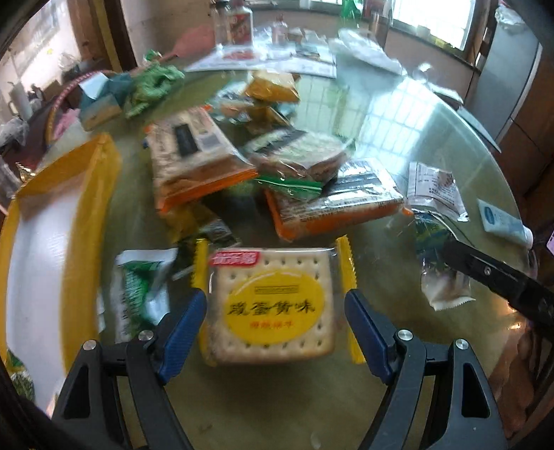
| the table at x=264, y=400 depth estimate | 10.9 cm. |
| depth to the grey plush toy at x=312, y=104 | Can't see any grey plush toy. |
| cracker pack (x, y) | x=275, y=305 |
